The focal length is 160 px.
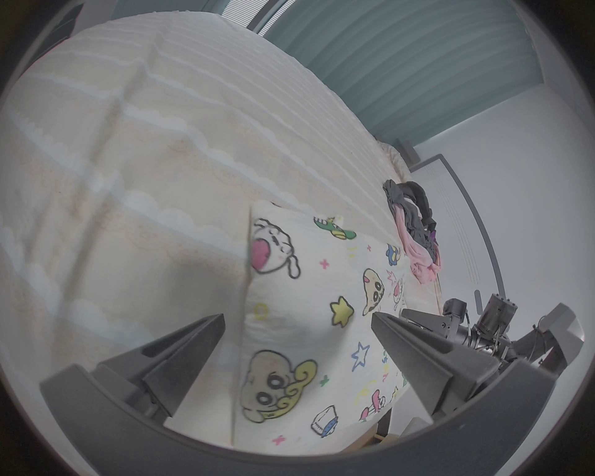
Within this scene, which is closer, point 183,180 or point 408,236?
point 183,180

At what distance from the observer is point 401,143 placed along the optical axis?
4.402 feet

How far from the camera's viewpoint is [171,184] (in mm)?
96

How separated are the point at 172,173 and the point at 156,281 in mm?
80

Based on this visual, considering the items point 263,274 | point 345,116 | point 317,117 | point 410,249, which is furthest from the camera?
point 345,116

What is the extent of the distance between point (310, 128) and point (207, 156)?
0.252m

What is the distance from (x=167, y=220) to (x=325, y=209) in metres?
0.180

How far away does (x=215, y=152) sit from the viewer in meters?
0.130

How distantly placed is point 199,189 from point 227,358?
12.3 cm

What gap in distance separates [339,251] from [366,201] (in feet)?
0.849

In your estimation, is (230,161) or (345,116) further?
(345,116)

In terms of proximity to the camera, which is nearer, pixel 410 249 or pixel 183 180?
pixel 183 180

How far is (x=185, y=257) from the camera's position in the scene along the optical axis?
0.300ft

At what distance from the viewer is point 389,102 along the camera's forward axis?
998 millimetres

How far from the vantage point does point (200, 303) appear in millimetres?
88

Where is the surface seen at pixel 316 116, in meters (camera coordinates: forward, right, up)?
(0.352, 0.049, 0.315)

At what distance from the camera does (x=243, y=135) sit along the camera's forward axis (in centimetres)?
16.0

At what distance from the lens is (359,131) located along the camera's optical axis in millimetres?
695

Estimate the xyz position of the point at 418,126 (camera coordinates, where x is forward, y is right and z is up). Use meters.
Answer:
(1.164, 1.215, 1.127)

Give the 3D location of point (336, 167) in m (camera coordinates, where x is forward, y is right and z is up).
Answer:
(0.295, 0.076, 0.139)

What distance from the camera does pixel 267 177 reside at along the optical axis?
6.48 inches

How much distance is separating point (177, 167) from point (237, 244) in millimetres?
79

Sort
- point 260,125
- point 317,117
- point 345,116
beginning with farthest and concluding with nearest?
point 345,116 > point 317,117 > point 260,125
